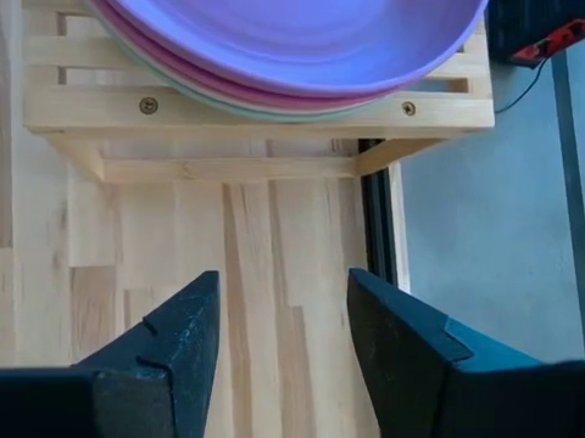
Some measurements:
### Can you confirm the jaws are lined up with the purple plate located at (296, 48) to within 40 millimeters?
No.

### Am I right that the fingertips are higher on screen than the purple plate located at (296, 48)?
No.

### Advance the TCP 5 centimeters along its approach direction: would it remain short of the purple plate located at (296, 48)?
Yes.

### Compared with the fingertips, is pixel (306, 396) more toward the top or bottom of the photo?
Bottom.

